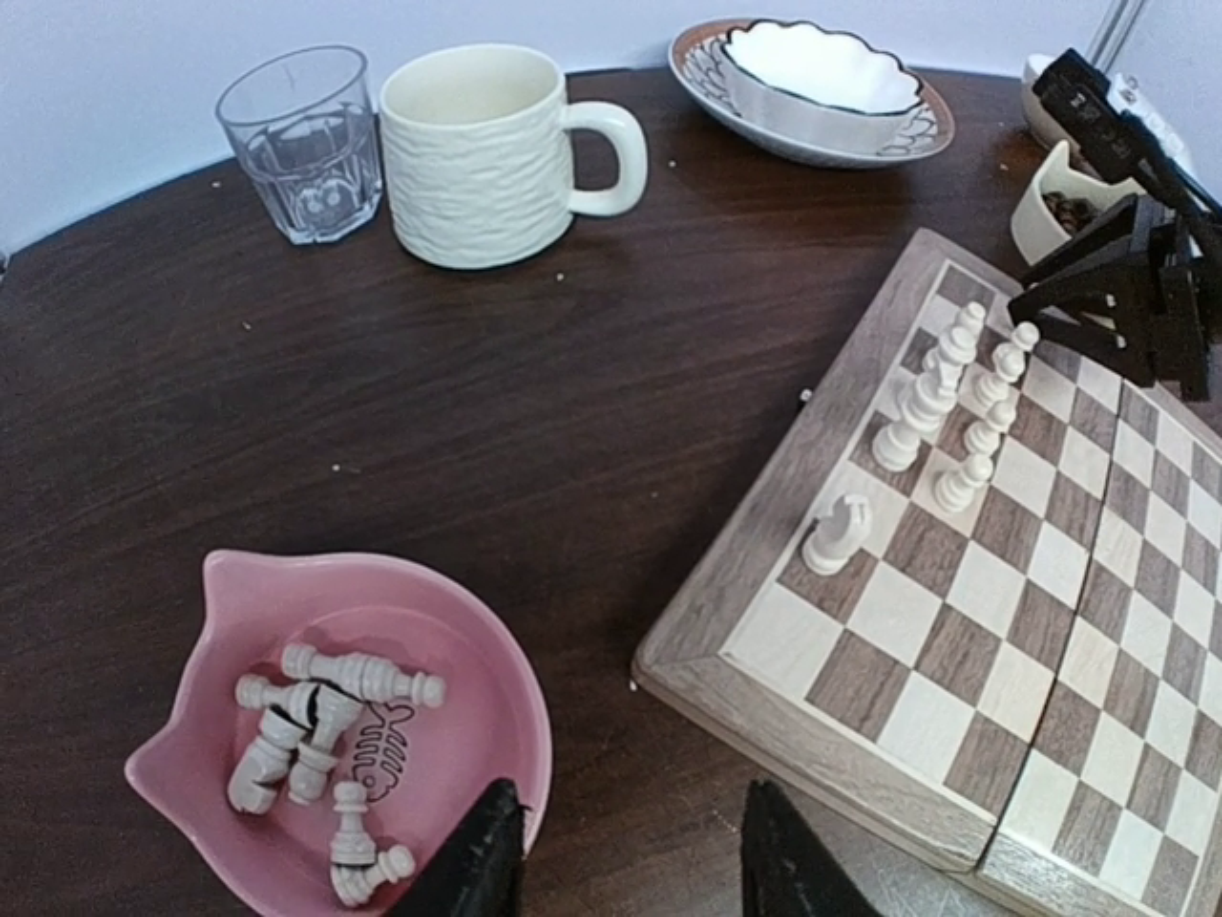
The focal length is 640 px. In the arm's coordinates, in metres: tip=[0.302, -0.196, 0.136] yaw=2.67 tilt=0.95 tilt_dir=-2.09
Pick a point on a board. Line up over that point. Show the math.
Board: at (919, 686)
Going straight down, the gripper lands at: (610, 812)
Gap right in the image: about 0.107 m
Gap up in the image: about 0.037 m
Image right, in the arm's axes = (cos(yaw), sin(yaw)) = (cos(2.67), sin(2.67)) = (-0.891, 0.454)
Image up, in the arm's axes = (-sin(yaw), cos(yaw)) = (-0.454, -0.891)
Move = gap right * image right + gap up * image up = 0.107 * (-0.891, 0.454) + 0.037 * (-0.454, -0.891) = (-0.112, 0.016) m
New position = tip + move = (0.302, -0.196) + (-0.112, 0.016) = (0.190, -0.180) m
Distance to move = sqrt((-0.112)^2 + 0.016^2) = 0.113 m
Already lined up (within 0.02 m)? 0.113 >= 0.02, so no
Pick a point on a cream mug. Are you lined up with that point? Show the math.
Cream mug: at (472, 163)
Going straight down, the gripper lands at: (610, 812)
Gap right in the image: about -0.068 m
Gap up in the image: about 0.246 m
Image right, in the arm's axes = (cos(yaw), sin(yaw)) = (cos(2.67), sin(2.67)) = (-0.891, 0.454)
Image up, in the arm's axes = (-sin(yaw), cos(yaw)) = (-0.454, -0.891)
Move = gap right * image right + gap up * image up = -0.068 * (-0.891, 0.454) + 0.246 * (-0.454, -0.891) = (-0.051, -0.250) m
New position = tip + move = (0.302, -0.196) + (-0.051, -0.250) = (0.251, -0.446) m
Distance to move = sqrt((-0.051)^2 + (-0.250)^2) = 0.255 m
Lined up (within 0.02 m)? 0.255 >= 0.02, so no
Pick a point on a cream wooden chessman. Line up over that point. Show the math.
Cream wooden chessman: at (367, 677)
Going straight down, the gripper lands at: (610, 812)
Gap right in the image: about -0.082 m
Gap up in the image: about 0.038 m
Image right, in the arm's axes = (cos(yaw), sin(yaw)) = (cos(2.67), sin(2.67)) = (-0.891, 0.454)
Image up, in the arm's axes = (-sin(yaw), cos(yaw)) = (-0.454, -0.891)
Move = gap right * image right + gap up * image up = -0.082 * (-0.891, 0.454) + 0.038 * (-0.454, -0.891) = (0.056, -0.071) m
New position = tip + move = (0.302, -0.196) + (0.056, -0.071) = (0.358, -0.267) m
Distance to move = sqrt(0.056^2 + (-0.071)^2) = 0.090 m
Already lined up (within 0.02 m)? 0.090 >= 0.02, so no
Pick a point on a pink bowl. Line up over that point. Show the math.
Pink bowl: at (340, 602)
Going straight down, the gripper lands at: (610, 812)
Gap right in the image: about -0.098 m
Gap up in the image: about 0.065 m
Image right, in the arm's axes = (cos(yaw), sin(yaw)) = (cos(2.67), sin(2.67)) = (-0.891, 0.454)
Image up, in the arm's axes = (-sin(yaw), cos(yaw)) = (-0.454, -0.891)
Move = gap right * image right + gap up * image up = -0.098 * (-0.891, 0.454) + 0.065 * (-0.454, -0.891) = (0.058, -0.102) m
New position = tip + move = (0.302, -0.196) + (0.058, -0.102) = (0.360, -0.298) m
Distance to move = sqrt(0.058^2 + (-0.102)^2) = 0.117 m
Already lined up (within 0.02 m)? 0.117 >= 0.02, so no
